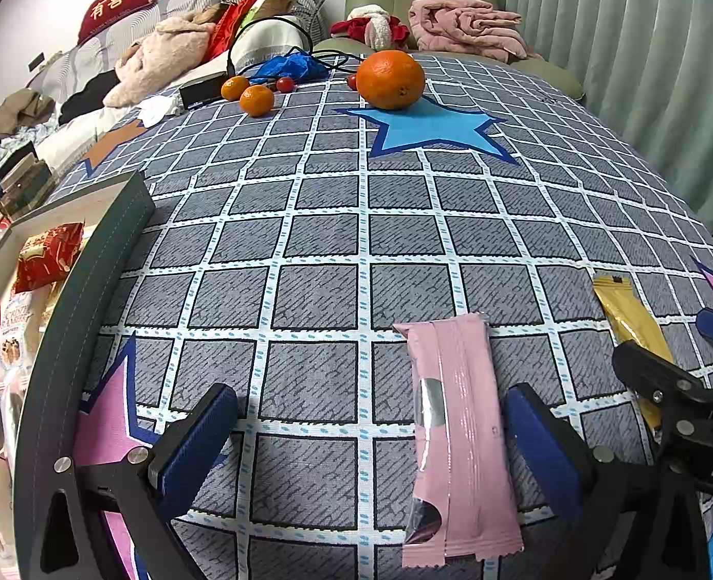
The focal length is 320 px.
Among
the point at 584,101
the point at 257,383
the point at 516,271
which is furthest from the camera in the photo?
the point at 584,101

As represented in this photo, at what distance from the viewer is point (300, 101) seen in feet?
0.97

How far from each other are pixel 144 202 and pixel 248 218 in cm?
8.5

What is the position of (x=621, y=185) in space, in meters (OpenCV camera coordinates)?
(0.240, -0.098, 0.201)

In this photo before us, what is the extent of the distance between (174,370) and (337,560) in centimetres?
9.9

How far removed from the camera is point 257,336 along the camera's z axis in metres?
0.13

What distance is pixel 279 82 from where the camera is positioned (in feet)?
1.04

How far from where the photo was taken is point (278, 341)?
0.12m

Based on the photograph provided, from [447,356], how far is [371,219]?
88mm

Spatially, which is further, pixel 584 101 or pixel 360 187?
pixel 584 101

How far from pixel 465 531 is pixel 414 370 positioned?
6.2 centimetres

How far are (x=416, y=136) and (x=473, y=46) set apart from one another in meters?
1.09

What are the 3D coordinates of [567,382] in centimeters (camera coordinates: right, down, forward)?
(8.7, 3.8, 10.6)

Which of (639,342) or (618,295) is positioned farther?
(618,295)

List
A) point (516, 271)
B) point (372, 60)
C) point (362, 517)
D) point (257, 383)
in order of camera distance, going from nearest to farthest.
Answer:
point (362, 517), point (257, 383), point (516, 271), point (372, 60)

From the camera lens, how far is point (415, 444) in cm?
9.8

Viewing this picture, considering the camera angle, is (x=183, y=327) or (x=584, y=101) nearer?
(x=183, y=327)

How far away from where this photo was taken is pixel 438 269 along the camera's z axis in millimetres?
143

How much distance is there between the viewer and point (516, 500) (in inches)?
3.18

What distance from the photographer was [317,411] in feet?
0.35

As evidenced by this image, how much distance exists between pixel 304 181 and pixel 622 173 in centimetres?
30.1

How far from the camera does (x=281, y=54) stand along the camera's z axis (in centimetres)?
79.0

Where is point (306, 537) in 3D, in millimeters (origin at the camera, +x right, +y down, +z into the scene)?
(-17, 80, 79)
